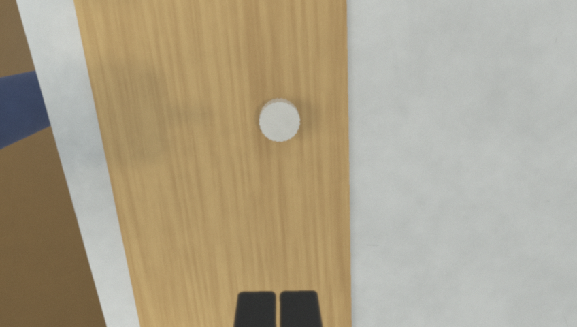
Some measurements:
point (307, 44)-to-point (412, 227) depth gap (centimetres): 5.7
depth reading for point (47, 78) (centimetres): 33.6
camera-to-cap at (279, 120) distance (centimetres): 33.4
point (174, 87) z-depth (centimetres): 33.9
